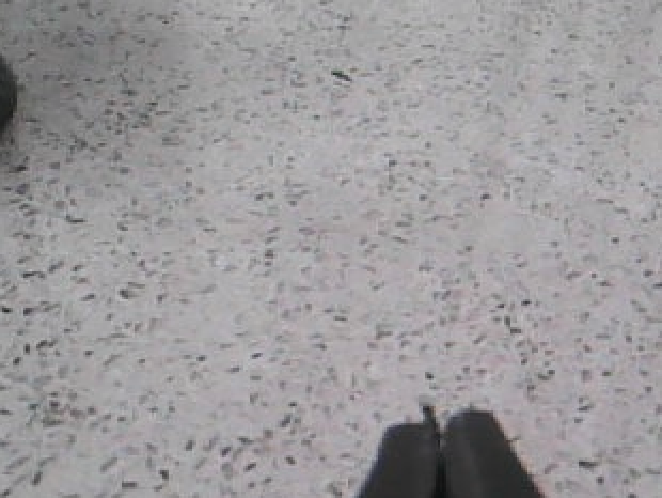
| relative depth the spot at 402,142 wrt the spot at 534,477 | 7.4 cm |
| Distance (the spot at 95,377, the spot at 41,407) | 1.0 cm |
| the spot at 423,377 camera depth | 18.0 cm |
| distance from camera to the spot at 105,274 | 20.2 cm |
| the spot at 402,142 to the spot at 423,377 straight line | 7.4 cm |
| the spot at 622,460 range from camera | 16.6 cm |
